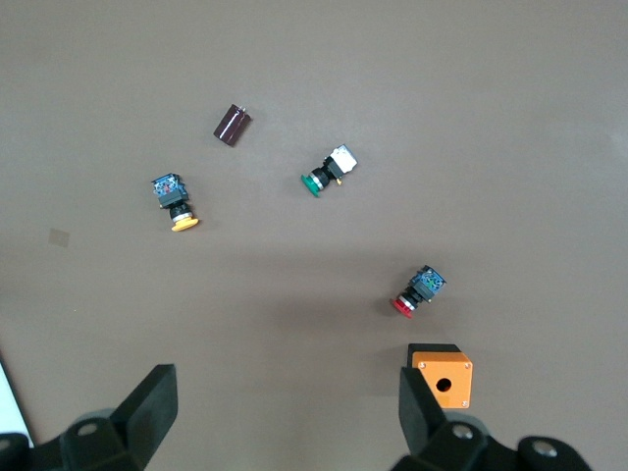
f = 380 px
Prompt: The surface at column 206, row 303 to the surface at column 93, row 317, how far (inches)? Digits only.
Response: 7.2

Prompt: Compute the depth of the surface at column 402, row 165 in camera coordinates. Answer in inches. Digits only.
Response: 21.9

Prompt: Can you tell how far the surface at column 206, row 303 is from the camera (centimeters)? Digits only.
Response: 58.9

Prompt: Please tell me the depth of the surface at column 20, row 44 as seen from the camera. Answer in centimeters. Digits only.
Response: 53.8

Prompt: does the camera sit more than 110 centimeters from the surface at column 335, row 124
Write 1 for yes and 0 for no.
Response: 0

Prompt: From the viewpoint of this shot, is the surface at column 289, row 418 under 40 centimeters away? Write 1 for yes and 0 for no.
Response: 0

